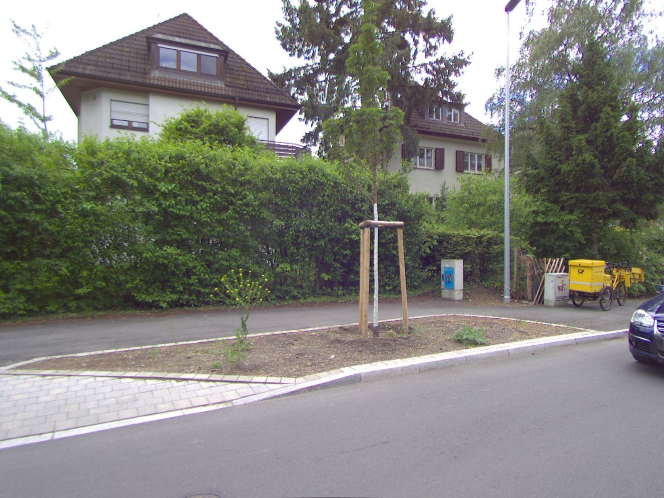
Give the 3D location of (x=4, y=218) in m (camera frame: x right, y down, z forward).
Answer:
(-5.86, -0.51, 7.36)

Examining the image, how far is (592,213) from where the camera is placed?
1290cm

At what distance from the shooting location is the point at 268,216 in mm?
9892

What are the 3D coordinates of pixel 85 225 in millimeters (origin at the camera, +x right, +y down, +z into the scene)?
(-4801, -446, 7979)

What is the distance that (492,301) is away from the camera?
11045mm

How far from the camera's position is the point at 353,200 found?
11.1 metres

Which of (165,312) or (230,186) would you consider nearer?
(165,312)

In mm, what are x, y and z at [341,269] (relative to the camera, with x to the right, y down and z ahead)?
(277, 576, 11957)

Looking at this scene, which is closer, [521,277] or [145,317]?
[145,317]

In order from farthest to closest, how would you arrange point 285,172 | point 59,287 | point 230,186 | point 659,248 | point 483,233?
point 659,248, point 483,233, point 285,172, point 230,186, point 59,287

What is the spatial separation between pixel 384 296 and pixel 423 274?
2664 mm

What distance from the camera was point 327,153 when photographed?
6686 mm

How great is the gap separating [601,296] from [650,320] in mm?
5673

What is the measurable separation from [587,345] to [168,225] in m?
8.49

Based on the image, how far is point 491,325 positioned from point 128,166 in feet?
25.7

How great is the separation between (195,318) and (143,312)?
141 centimetres

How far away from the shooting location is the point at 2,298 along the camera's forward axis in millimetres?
7510

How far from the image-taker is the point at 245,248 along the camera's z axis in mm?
9971

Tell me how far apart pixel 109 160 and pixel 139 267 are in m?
2.31

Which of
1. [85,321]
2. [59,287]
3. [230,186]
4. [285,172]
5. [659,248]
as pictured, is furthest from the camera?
[659,248]

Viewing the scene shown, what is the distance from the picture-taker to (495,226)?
42.7 ft

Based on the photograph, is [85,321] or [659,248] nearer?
[85,321]

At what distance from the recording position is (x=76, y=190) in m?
8.01
